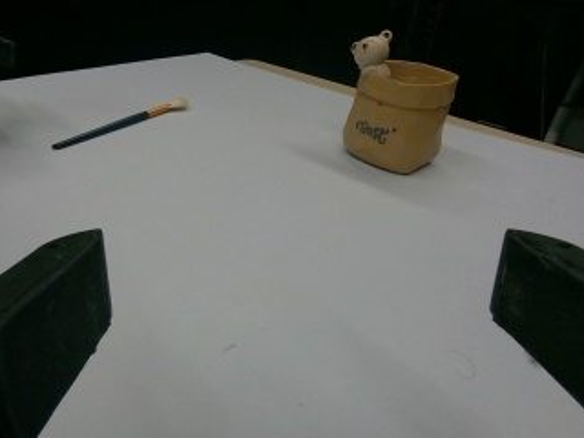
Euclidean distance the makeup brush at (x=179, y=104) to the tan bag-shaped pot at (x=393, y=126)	25 centimeters
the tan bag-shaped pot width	7 centimeters
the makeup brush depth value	45 centimeters
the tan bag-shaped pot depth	32 centimeters
